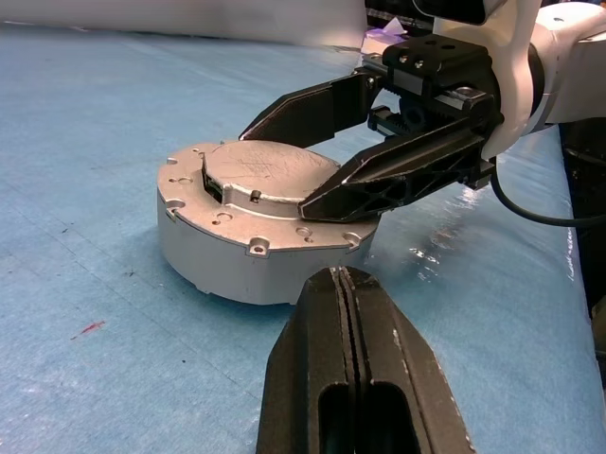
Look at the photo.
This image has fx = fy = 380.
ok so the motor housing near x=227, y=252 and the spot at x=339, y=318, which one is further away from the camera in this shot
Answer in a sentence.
The motor housing near x=227, y=252 is the farther one.
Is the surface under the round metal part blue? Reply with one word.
Yes
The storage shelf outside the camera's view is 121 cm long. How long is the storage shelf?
The storage shelf is 121 cm long.
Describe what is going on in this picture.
A black gripper on a white robot arm has its fingers around the raised top of a round silver metal part on a blue surface, while another black gripper points in from the bottom edge.
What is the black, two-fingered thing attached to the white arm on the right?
It is a robot gripper.
